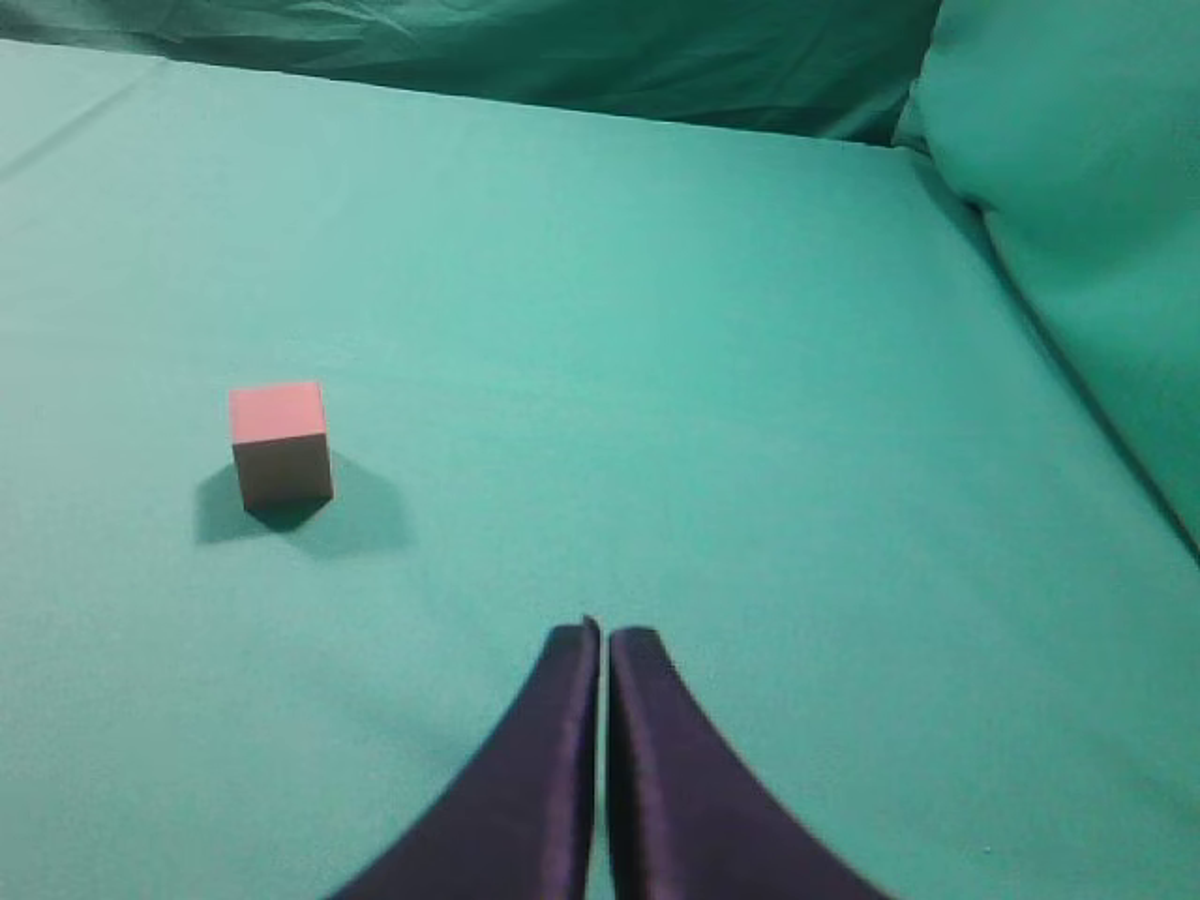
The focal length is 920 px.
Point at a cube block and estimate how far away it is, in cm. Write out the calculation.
Location: (282, 441)
Opposite edges: (272, 386), (287, 500)
Span in the image = √((287 - 272)² + (500 - 386)²) = 115 px
Actual span ≈ 4.0 cm
Depth = focal length · actual span / span in the image = 920 · 4.0 / 115 = 32.0 cm
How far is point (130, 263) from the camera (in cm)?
44.9
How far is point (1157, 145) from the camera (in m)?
0.382
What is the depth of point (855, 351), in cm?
43.6
